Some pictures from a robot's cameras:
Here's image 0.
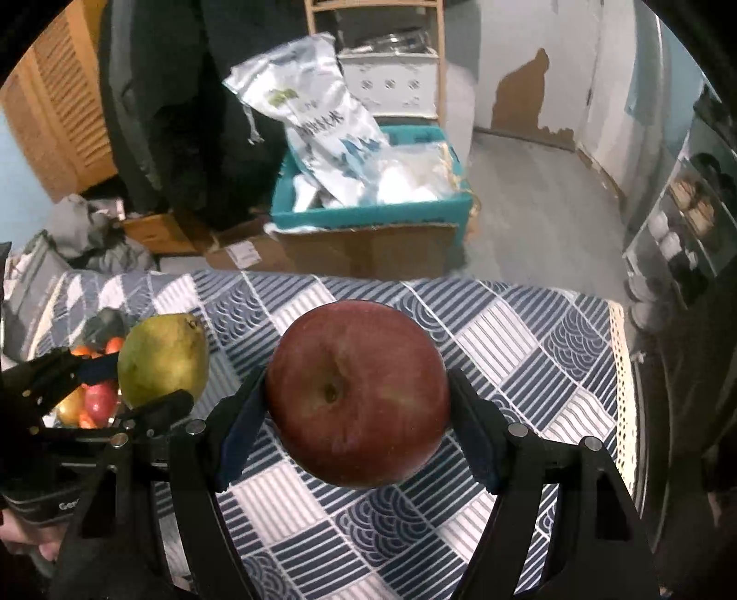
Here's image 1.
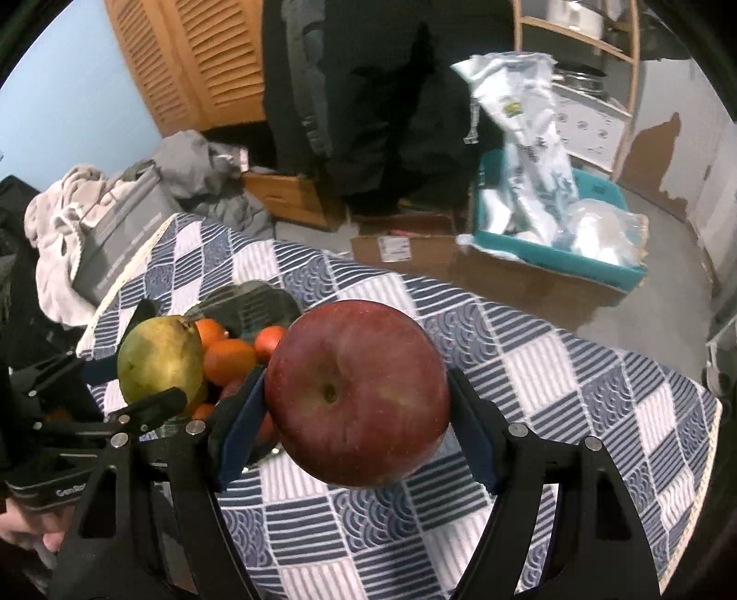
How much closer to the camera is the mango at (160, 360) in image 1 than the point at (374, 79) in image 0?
353 mm.

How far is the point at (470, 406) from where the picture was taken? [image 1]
86 mm.

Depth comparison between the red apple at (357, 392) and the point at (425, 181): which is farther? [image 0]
The point at (425, 181).

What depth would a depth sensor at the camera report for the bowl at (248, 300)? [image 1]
367 mm.

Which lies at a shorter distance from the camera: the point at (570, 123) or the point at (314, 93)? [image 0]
The point at (314, 93).

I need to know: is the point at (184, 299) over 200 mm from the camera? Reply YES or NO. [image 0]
YES.

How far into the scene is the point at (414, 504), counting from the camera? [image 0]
214 mm.

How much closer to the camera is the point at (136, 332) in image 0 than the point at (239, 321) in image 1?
231 mm.

